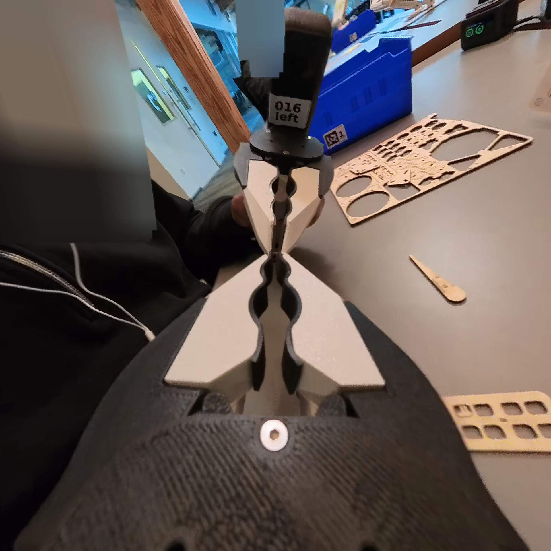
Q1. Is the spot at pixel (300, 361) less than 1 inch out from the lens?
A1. nope

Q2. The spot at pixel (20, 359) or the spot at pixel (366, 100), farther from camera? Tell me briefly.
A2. The spot at pixel (366, 100), I'd say.

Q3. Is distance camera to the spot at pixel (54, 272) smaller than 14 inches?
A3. yep

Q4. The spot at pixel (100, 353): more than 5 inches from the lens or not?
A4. yep

